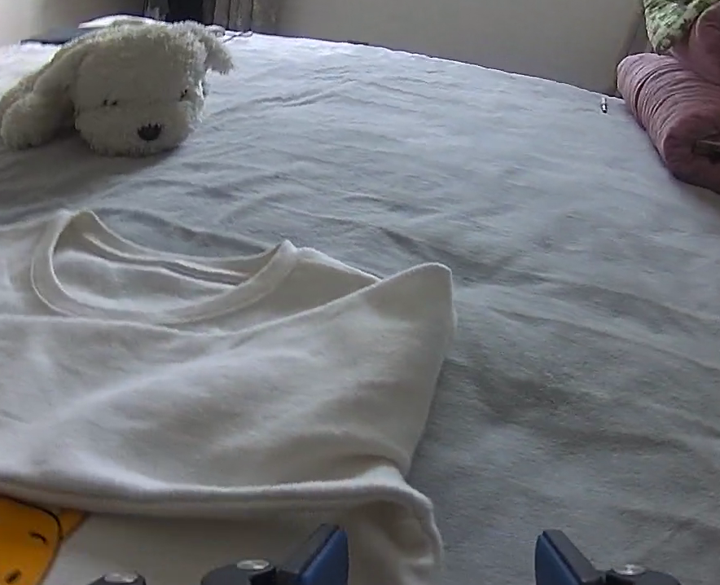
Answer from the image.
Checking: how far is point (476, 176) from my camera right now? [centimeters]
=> It's 51.9 cm away.
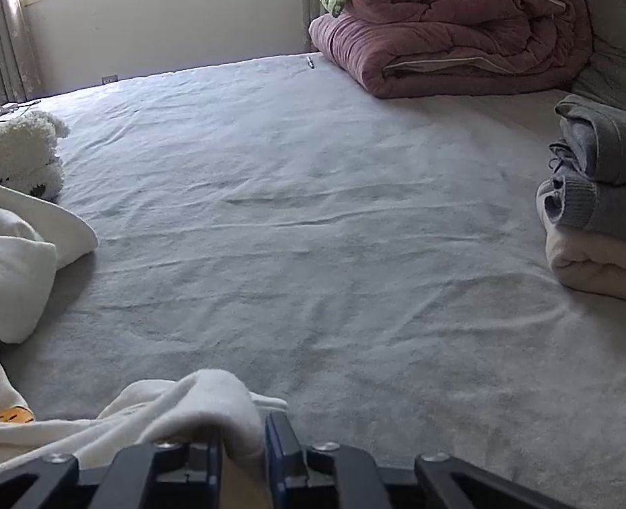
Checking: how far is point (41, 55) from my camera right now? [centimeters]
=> It's 221.0 cm away.
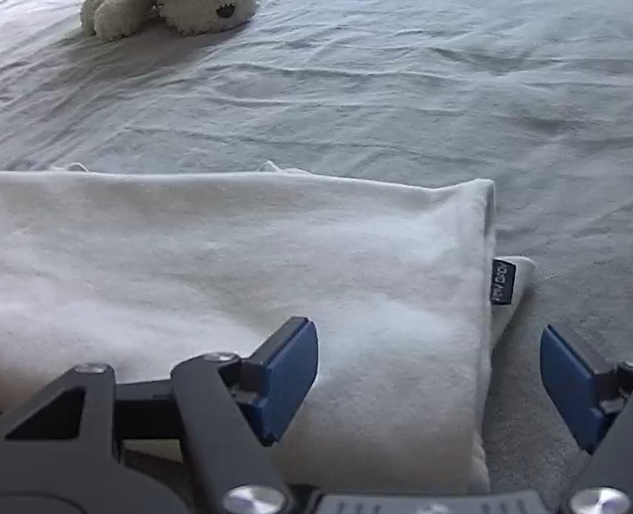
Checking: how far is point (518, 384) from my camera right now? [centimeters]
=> It's 18.8 cm away.
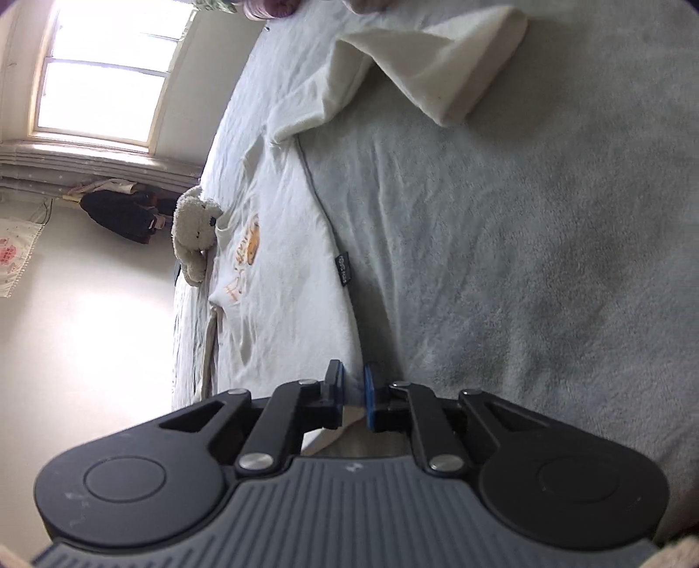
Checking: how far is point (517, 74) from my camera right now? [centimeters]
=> It's 12.5 cm away.
